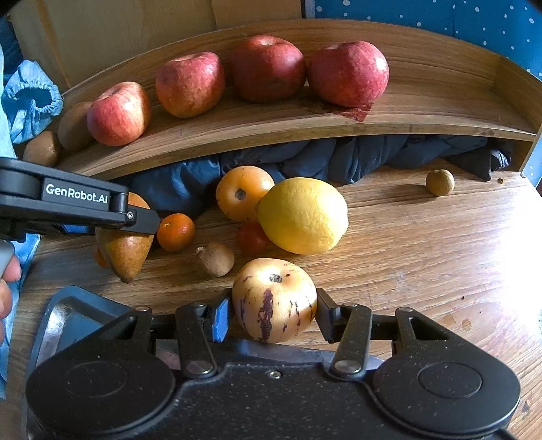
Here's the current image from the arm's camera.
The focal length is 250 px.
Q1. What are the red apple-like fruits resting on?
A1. They are resting on the curved wooden shelf at the back.

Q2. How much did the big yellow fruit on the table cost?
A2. I can't tell what the yellow fruit cost from the photo.

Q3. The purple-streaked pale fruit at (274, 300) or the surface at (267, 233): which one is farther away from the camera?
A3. The surface at (267, 233).

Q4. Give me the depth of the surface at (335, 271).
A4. 18cm.

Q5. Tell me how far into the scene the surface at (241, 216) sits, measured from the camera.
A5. 19cm.

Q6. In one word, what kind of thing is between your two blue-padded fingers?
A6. Fruit

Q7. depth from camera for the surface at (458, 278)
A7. 16cm.

